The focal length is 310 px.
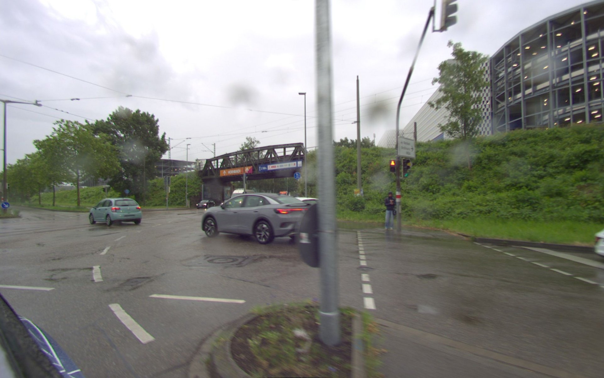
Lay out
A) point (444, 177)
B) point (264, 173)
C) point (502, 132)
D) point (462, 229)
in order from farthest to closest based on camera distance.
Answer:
point (502, 132), point (264, 173), point (444, 177), point (462, 229)

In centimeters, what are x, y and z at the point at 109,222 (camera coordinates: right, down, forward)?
(-1005, 178, 1680)

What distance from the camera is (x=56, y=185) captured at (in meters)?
56.9

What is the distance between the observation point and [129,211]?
54.5ft

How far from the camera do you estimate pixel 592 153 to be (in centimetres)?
1791

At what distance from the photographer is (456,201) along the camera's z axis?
1740 centimetres

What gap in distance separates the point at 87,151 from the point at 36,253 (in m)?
42.0

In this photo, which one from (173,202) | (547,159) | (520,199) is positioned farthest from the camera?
(173,202)

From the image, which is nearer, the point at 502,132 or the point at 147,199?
the point at 147,199

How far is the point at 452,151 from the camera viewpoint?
26.0 metres

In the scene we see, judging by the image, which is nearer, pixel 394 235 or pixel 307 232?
pixel 307 232

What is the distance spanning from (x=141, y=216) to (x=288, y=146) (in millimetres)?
28013

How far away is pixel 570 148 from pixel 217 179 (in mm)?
51533

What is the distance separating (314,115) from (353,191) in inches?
878

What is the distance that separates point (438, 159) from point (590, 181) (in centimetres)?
1063

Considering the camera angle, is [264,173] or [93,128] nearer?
[264,173]

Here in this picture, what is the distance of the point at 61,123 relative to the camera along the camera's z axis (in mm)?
44171

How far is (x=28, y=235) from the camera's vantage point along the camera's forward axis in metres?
12.9

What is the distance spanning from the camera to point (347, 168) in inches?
1198

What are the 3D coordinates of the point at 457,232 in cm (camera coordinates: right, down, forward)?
(681, 183, 1336)

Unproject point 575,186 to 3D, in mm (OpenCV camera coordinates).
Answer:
(13845, -51, 15615)

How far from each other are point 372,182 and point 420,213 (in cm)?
895

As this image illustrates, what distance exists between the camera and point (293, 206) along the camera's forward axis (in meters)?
9.24
